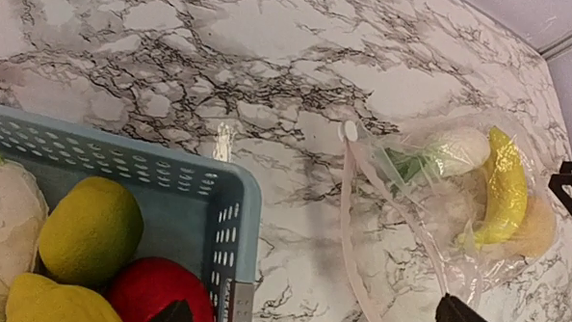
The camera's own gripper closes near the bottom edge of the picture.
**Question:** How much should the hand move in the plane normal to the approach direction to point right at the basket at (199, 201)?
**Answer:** 89 mm to the left, 49 mm down.

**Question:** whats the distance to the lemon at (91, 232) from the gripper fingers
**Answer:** About 131 mm.

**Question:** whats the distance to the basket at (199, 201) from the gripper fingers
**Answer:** About 174 mm.

